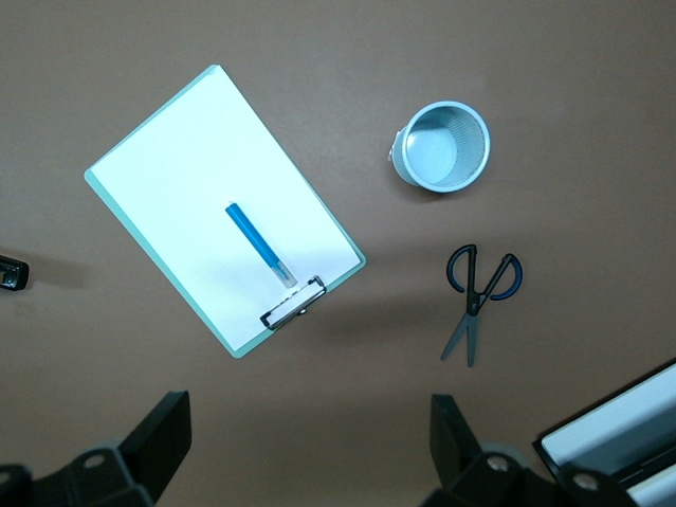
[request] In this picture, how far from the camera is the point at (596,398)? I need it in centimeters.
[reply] 55.0 centimetres
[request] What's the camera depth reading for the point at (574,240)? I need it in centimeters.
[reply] 52.0 centimetres
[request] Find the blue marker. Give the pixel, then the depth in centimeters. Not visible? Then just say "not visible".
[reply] (258,242), 51.3 centimetres
